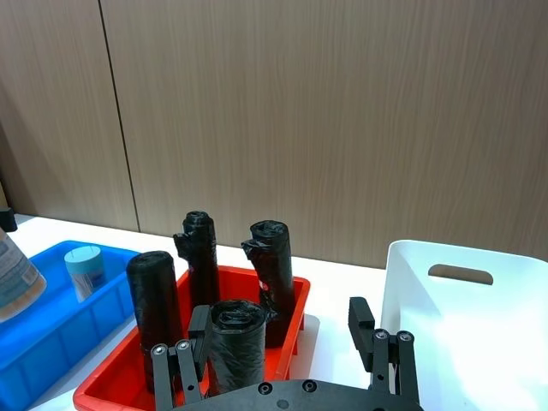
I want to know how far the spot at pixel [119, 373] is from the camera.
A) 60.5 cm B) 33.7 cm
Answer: B) 33.7 cm
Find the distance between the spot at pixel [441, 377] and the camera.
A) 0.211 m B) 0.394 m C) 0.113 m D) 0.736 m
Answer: B) 0.394 m
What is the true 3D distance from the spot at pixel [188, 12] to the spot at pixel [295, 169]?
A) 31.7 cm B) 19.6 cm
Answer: A) 31.7 cm
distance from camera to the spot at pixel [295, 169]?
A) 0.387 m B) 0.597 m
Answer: B) 0.597 m
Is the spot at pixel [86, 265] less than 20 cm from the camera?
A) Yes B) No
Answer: B) No
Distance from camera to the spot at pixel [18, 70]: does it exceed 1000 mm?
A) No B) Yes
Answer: A) No
